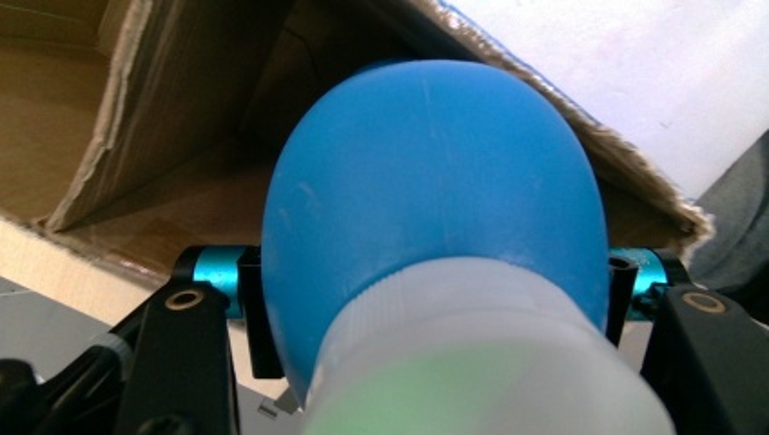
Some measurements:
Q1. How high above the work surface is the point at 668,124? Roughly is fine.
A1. Approx. 0 in.

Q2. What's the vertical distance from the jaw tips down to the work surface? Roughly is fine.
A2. Approx. 6 in.

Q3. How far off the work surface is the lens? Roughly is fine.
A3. Approx. 10 in.

